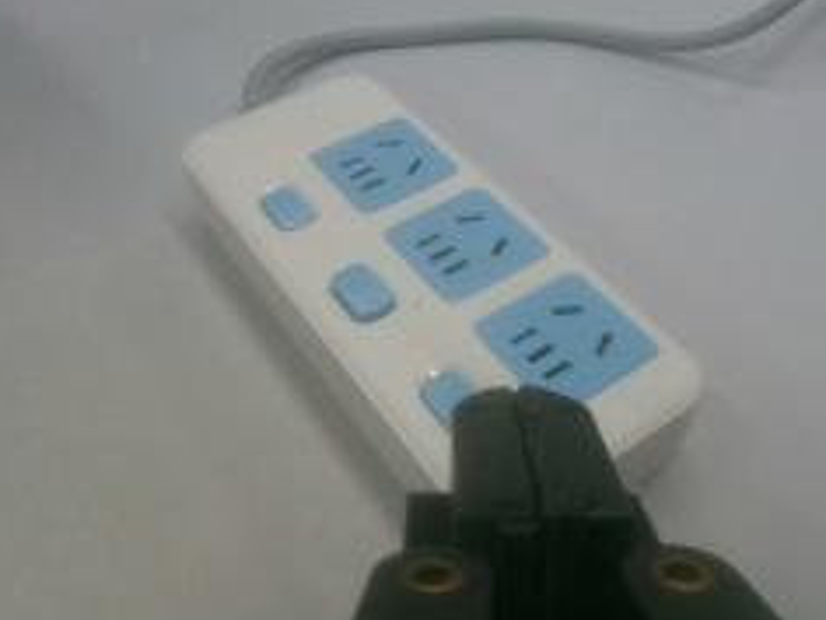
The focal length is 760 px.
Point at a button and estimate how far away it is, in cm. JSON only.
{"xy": [358, 285], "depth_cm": 19.7}
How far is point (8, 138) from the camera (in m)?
0.284
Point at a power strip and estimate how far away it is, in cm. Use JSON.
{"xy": [428, 292], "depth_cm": 19.8}
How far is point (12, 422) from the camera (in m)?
0.212
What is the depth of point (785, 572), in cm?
18.5
